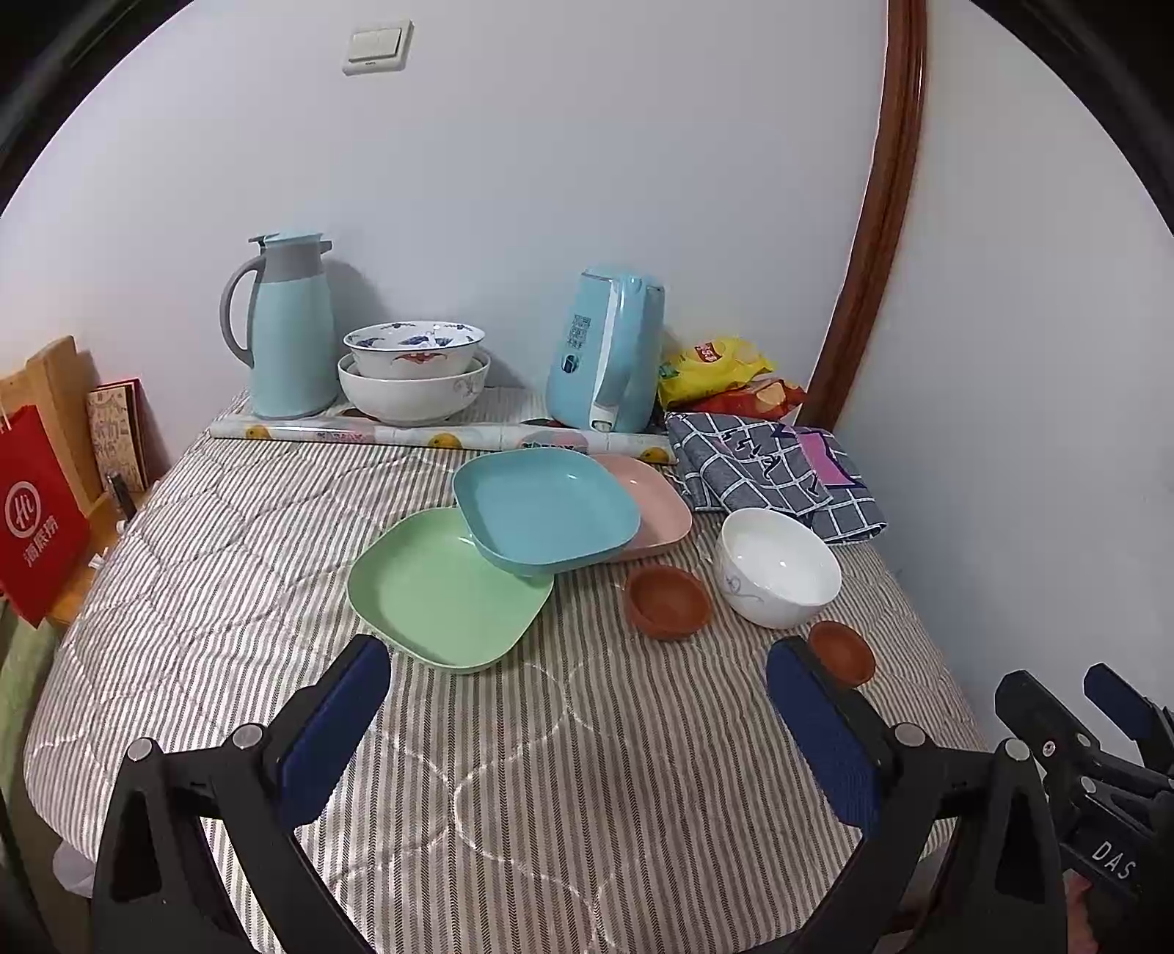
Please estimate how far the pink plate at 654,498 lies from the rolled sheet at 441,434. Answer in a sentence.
Taking depth into account, the pink plate at 654,498 and the rolled sheet at 441,434 are 25 cm apart.
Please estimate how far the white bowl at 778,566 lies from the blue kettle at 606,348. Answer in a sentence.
Taking depth into account, the white bowl at 778,566 and the blue kettle at 606,348 are 30 cm apart.
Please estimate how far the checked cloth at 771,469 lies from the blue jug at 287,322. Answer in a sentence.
Taking depth into account, the checked cloth at 771,469 and the blue jug at 287,322 are 62 cm apart.
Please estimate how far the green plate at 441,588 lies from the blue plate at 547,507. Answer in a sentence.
Taking depth into account, the green plate at 441,588 and the blue plate at 547,507 are 12 cm apart.
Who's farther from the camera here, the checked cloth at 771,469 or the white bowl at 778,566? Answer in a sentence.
Ranking the checked cloth at 771,469 and the white bowl at 778,566 by depth, the farther comes out as the checked cloth.
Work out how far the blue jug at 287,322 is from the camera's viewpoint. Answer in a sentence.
Seen from the camera, the blue jug at 287,322 lies at a depth of 43 cm.
